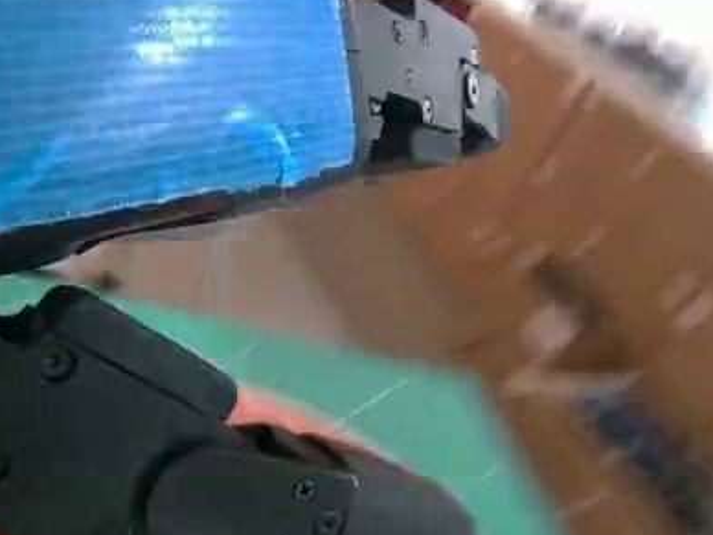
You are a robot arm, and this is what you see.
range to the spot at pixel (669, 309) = 1.74 m.
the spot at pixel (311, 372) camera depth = 0.47 m.
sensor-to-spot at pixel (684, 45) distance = 2.06 m.
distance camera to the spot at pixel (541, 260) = 2.07 m.
